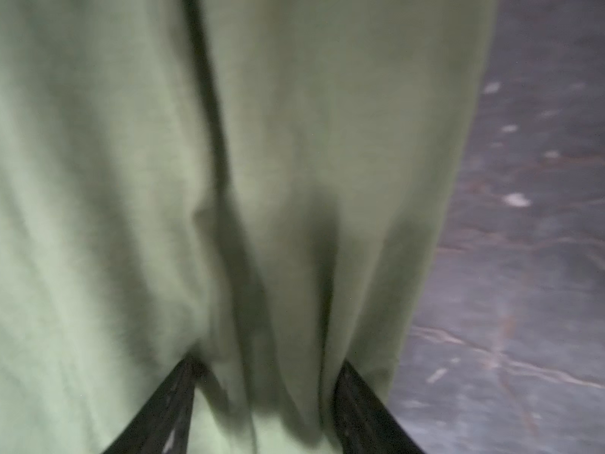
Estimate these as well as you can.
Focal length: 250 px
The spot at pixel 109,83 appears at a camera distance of 2.5 inches.
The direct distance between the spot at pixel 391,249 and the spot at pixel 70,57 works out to 4.2 inches.
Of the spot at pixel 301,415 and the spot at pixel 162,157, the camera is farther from the spot at pixel 301,415.
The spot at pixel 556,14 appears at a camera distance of 2.9 inches.
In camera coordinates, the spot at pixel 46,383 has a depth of 3.5 inches.
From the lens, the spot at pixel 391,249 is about 3.4 inches away.
